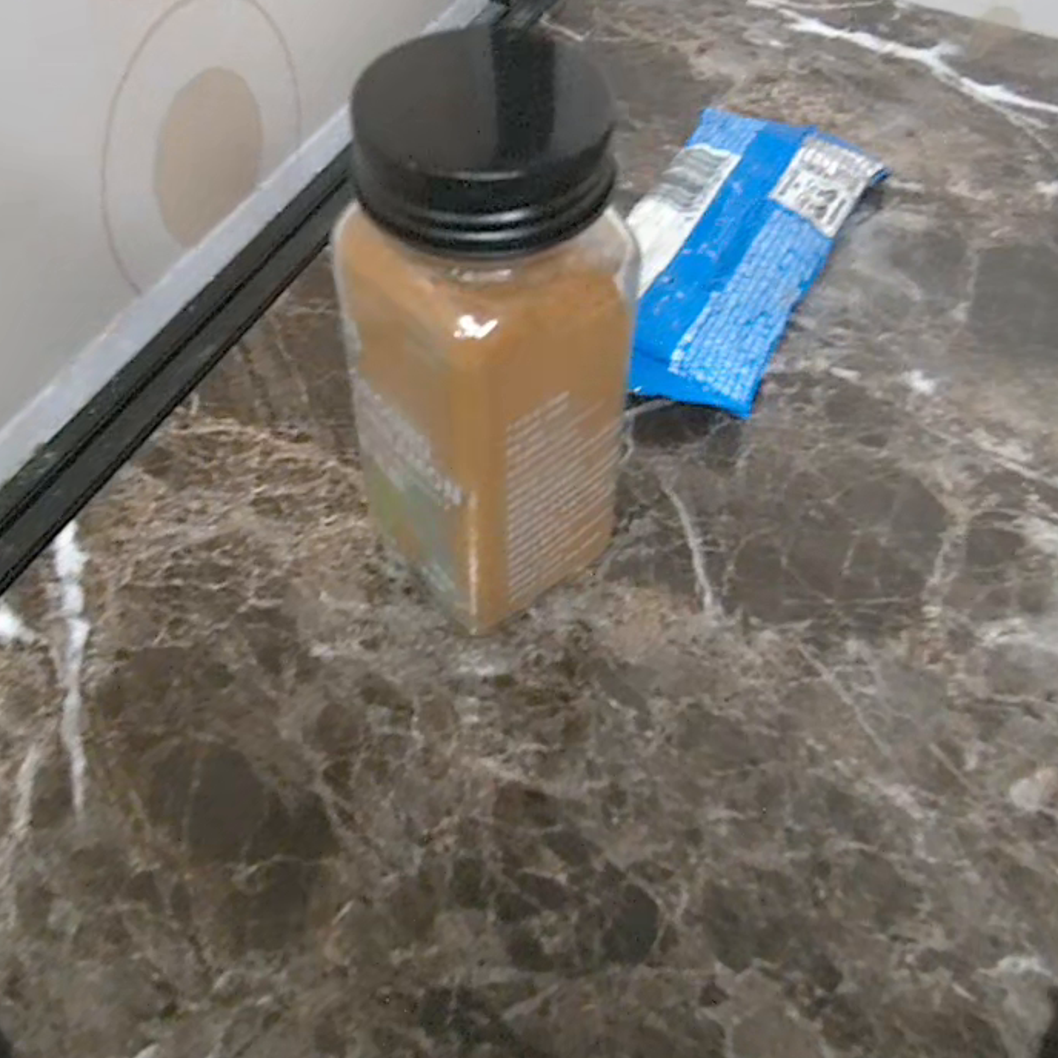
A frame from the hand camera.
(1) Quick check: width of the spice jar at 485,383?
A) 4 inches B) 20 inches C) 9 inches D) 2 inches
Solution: D
